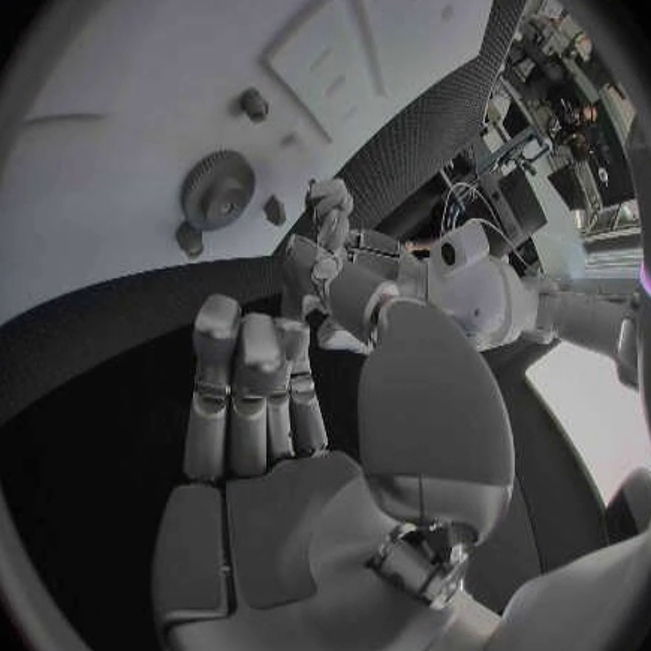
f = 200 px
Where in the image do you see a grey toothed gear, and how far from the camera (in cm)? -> (219,186), 11.8 centimeters
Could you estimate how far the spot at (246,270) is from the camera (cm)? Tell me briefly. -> 30.1 centimeters, roughly.
